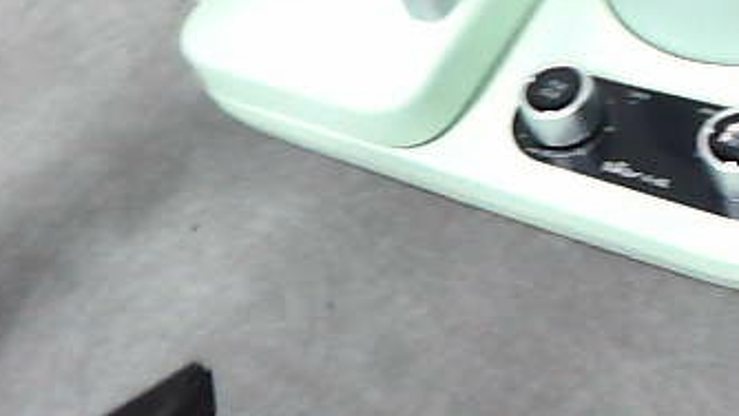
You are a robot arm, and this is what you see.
Suppose two copies of the knob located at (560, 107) slid sideways at the same speed in opposite directions. Which way, left or right, is the one that exits the photo first going?
right
If this photo were rotated 180 degrees, would the knob end up right of centre?
no
